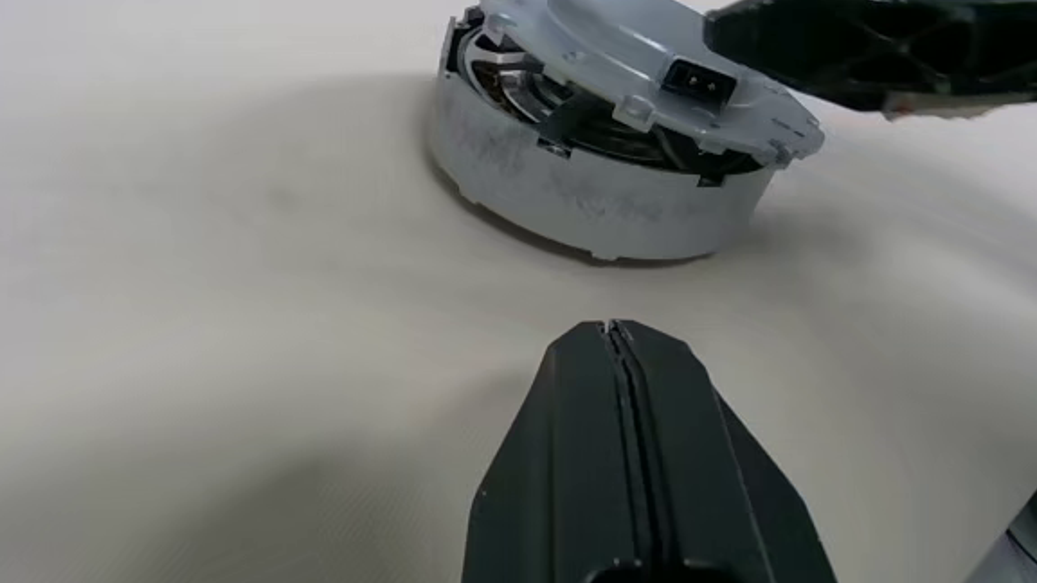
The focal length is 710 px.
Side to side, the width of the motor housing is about 3.3 in.
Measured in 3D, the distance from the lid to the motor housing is 1.5 in.
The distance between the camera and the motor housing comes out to 6.1 in.
